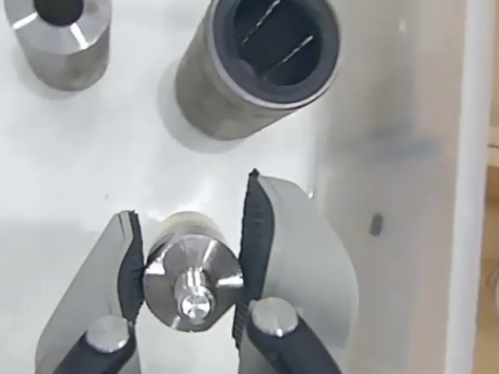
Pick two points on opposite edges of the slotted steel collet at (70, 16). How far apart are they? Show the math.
True span: about 3.6 cm
Edges: (17, 39), (110, 0)
Apparent span = sqrt((110 - 17)^2 + (39 - 0)^2) = 101 px
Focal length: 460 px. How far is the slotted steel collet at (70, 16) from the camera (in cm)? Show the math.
Distance from the camera = focal length * true span / apparent span = 460 * 3.6 / 101 = 16.4 cm
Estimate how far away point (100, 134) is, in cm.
21.6
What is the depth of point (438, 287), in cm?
14.9
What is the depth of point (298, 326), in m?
0.09
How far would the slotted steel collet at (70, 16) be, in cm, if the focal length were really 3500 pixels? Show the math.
Distance from the camera = focal length * true span / apparent span = 3500 * 3.6 / 101 = 124.8 cm
